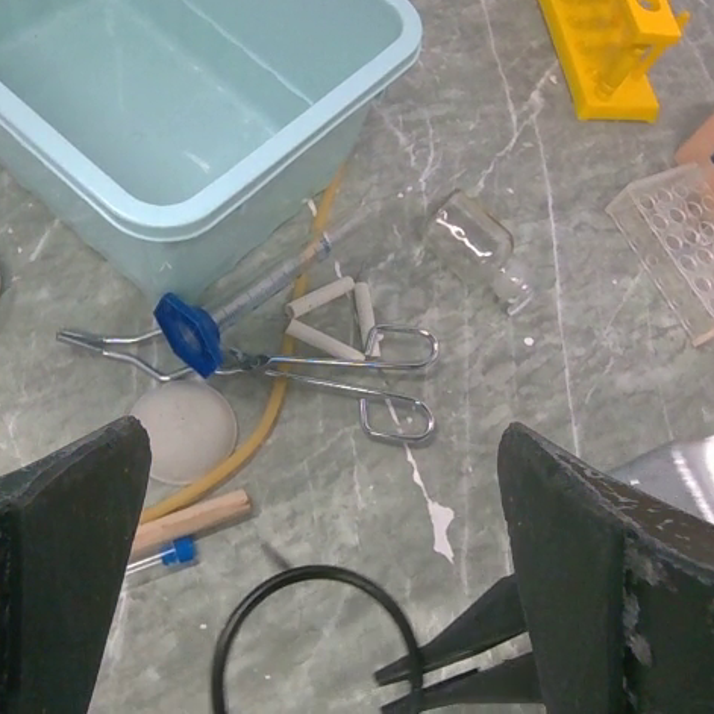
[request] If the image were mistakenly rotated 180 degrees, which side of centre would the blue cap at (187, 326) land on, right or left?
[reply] right
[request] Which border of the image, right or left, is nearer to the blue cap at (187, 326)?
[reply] left
